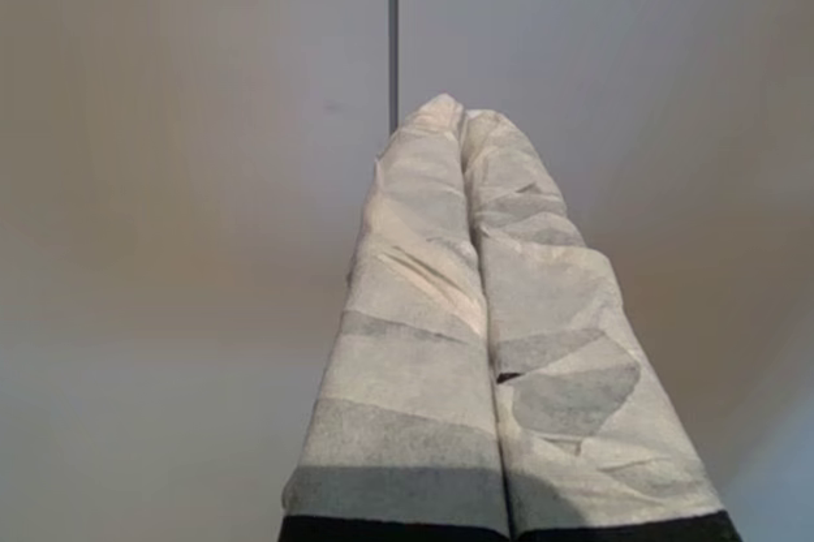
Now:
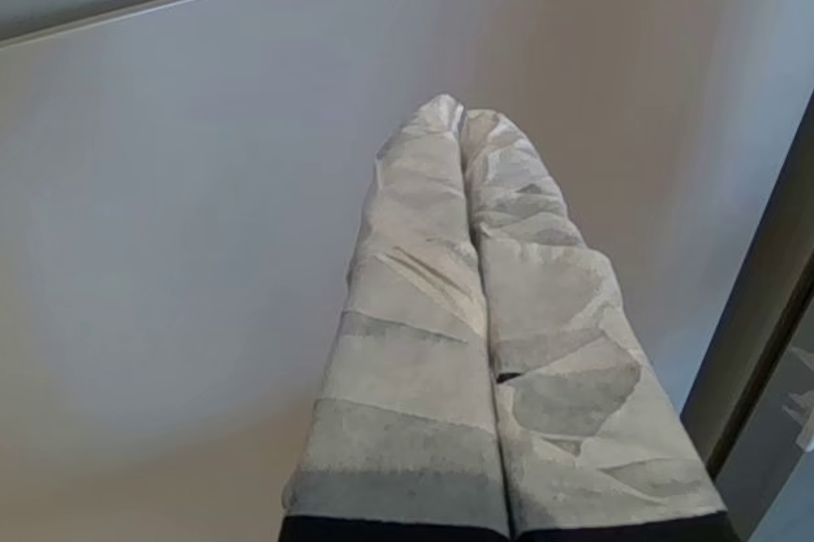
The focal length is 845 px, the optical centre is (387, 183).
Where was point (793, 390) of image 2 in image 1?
out of view
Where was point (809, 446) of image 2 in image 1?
out of view
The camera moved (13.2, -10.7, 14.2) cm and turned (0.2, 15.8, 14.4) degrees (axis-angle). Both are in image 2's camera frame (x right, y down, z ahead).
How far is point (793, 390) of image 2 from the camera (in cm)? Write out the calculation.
Same point in image 1: out of view, so can't triangulate
Estimated depth ≈ 72.7 cm
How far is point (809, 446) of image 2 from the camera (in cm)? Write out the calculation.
Same point in image 1: out of view, so can't triangulate
Estimated depth ≈ 74.5 cm
